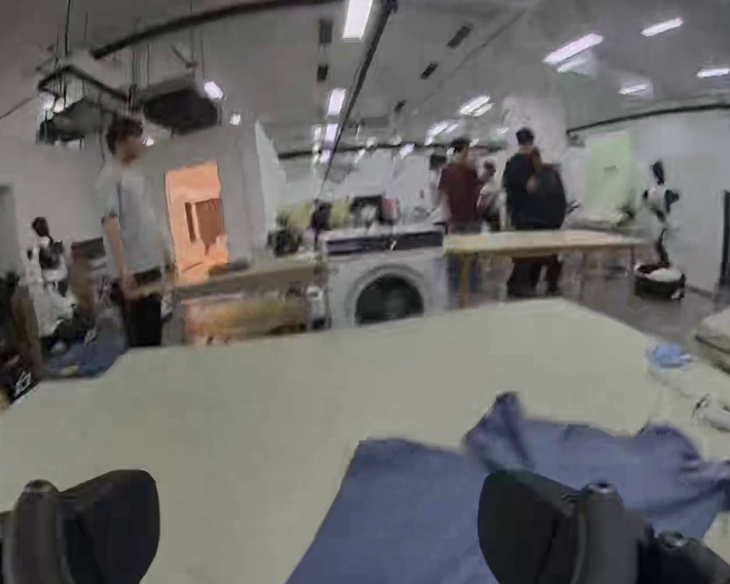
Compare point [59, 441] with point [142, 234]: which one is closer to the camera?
point [59, 441]
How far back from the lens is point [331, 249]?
1.48m
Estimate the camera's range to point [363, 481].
0.40m
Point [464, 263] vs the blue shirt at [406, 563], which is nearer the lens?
the blue shirt at [406, 563]
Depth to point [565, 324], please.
0.98m
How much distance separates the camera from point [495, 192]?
4.79m
